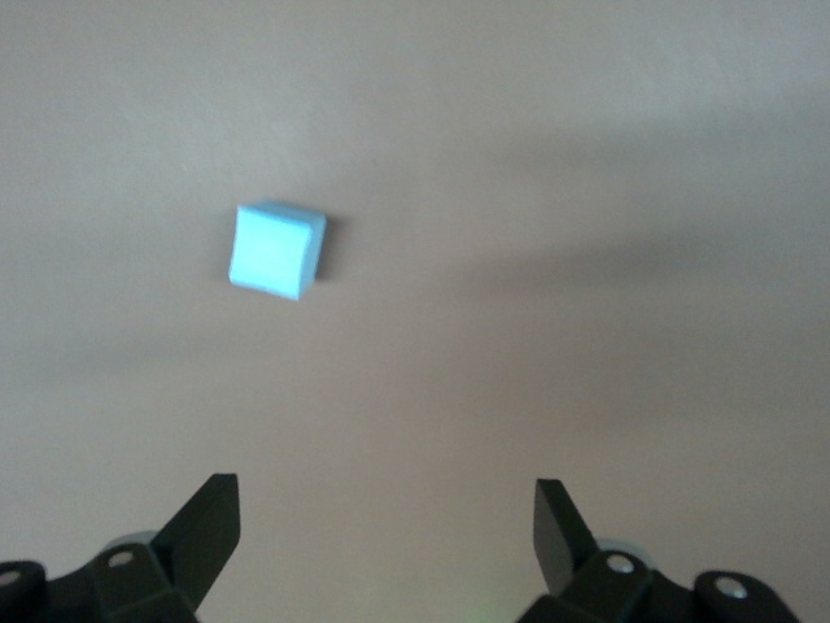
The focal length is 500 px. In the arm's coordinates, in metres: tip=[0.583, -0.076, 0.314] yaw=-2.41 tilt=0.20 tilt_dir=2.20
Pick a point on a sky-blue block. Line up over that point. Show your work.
Sky-blue block: at (278, 243)
Where the gripper would land: (413, 288)
Offset right in the image ≈ -0.105 m
Offset up in the image ≈ 0.052 m
Image right, in the arm's axes = (cos(yaw), sin(yaw)) = (cos(-2.41), sin(-2.41)) = (-0.744, -0.668)
Image up, in the arm's axes = (-sin(yaw), cos(yaw)) = (0.668, -0.744)
Move = offset right * image right + offset up * image up = -0.105 * (-0.744, -0.668) + 0.052 * (0.668, -0.744) = (0.113, 0.031) m
New position = tip + move = (0.583, -0.076) + (0.113, 0.031) = (0.696, -0.045) m
Distance to move = sqrt(0.113^2 + 0.031^2) = 0.117 m
Lined up already (within 0.02 m)? 0.117 >= 0.02, so no
